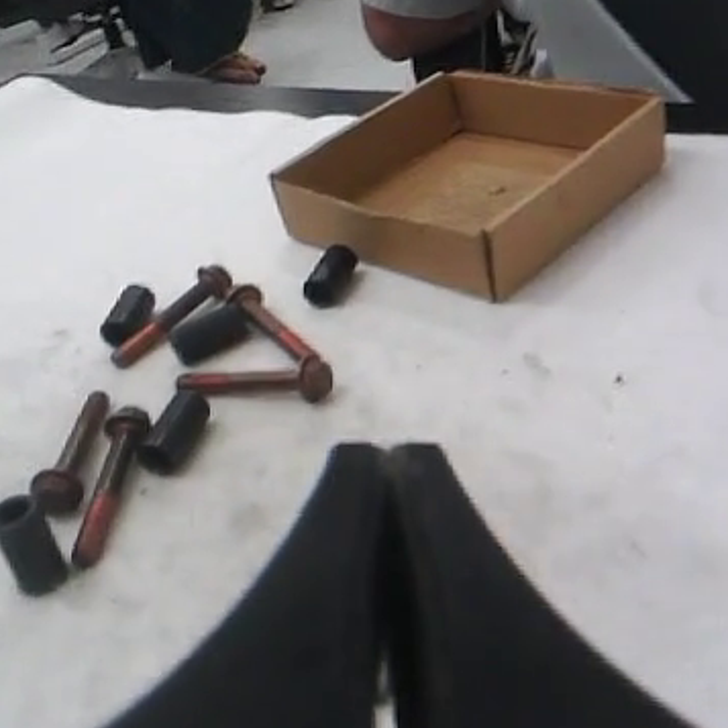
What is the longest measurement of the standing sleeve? About 3.6cm
